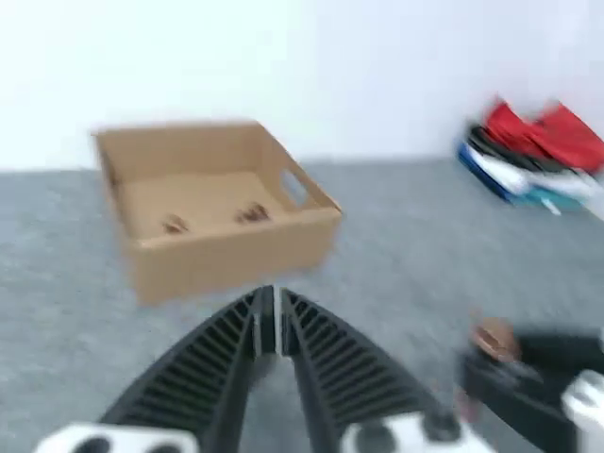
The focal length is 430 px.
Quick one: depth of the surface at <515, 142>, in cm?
64.5 cm or so.
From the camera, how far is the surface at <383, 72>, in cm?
58.7 cm, roughly.
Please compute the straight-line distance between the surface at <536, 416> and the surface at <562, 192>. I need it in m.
They're about 0.563 m apart.
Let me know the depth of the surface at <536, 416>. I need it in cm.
Close to 17.6 cm.
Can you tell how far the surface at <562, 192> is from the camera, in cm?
That's 64.0 cm.
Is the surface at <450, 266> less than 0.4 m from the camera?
no
